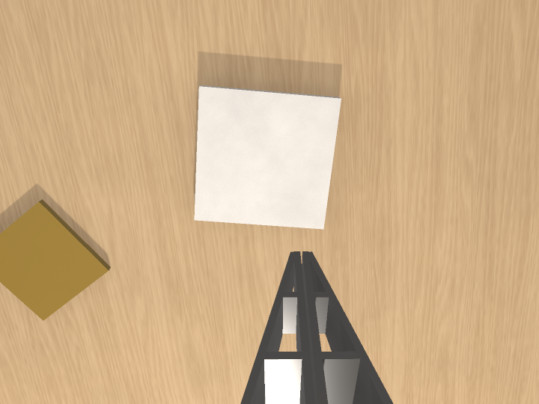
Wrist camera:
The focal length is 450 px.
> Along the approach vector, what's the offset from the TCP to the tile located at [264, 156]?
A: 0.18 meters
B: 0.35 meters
A: 0.18 meters
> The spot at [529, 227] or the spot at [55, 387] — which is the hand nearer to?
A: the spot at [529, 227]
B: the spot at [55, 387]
A: the spot at [529, 227]
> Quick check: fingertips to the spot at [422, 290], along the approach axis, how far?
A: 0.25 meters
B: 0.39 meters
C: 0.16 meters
C: 0.16 meters
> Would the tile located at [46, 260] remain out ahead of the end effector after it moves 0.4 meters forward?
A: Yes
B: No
B: No
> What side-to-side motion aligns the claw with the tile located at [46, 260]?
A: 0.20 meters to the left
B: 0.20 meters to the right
A: 0.20 meters to the left
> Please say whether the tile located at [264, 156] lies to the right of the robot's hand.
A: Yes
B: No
B: No
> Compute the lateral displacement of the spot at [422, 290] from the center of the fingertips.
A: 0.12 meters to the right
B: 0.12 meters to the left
A: 0.12 meters to the right
